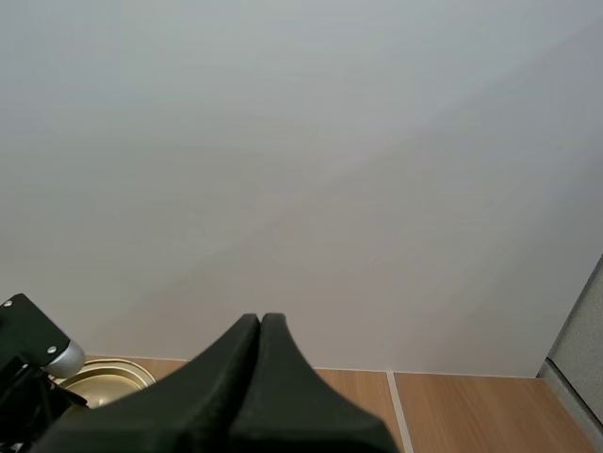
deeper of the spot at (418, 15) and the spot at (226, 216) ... The spot at (226, 216).
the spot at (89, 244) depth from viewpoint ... 20.6 in.
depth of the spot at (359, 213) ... 19.3 in.
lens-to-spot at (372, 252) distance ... 20.4 in.
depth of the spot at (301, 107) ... 16.8 in.
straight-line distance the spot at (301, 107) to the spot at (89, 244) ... 14.3 in.
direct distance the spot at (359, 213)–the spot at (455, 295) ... 8.2 in.
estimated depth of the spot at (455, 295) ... 21.7 in.
